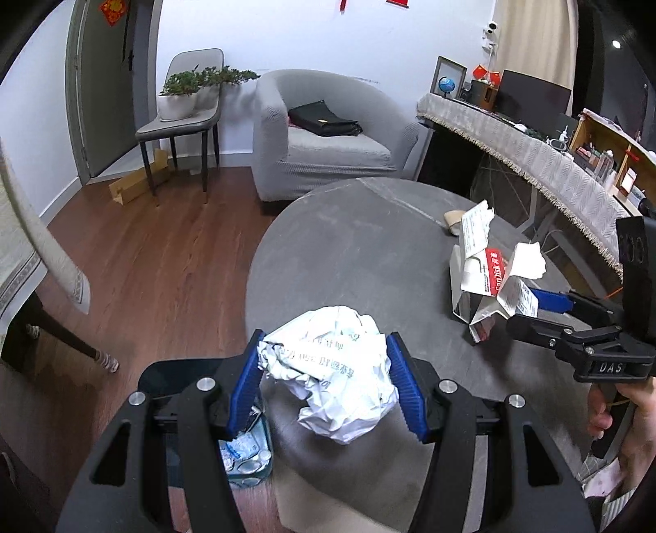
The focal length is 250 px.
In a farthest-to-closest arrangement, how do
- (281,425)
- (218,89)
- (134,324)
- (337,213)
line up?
(218,89), (134,324), (337,213), (281,425)

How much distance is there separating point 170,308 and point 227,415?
831 mm

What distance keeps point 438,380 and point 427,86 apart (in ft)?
6.042

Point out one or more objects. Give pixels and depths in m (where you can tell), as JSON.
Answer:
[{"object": "package", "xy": [484, 270], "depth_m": 0.167}, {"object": "dark bin", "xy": [171, 368], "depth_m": 0.367}, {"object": "draped desk", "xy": [533, 165]}, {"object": "grey armchair", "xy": [329, 139], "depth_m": 1.007}, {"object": "crumpled white paper ball", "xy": [329, 368], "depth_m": 0.087}, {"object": "round grey table", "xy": [349, 245], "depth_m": 0.249}]

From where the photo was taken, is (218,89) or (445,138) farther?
(445,138)

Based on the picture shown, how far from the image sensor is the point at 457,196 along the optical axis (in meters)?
0.407

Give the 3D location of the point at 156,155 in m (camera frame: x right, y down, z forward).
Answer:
(-1.116, -0.761, 1.246)

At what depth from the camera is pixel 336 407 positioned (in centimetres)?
8.0

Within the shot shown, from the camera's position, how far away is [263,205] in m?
1.214

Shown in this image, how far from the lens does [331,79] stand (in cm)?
112.5

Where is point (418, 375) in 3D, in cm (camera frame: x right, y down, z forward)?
(3.5, 3.9, 8.5)

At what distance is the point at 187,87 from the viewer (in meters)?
0.766

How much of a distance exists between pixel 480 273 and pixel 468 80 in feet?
6.199

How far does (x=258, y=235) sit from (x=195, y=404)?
1031mm

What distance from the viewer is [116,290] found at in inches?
28.22

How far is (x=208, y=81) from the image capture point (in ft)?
2.924

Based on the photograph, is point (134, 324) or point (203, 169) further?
point (203, 169)

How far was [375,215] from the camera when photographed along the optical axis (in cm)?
30.0
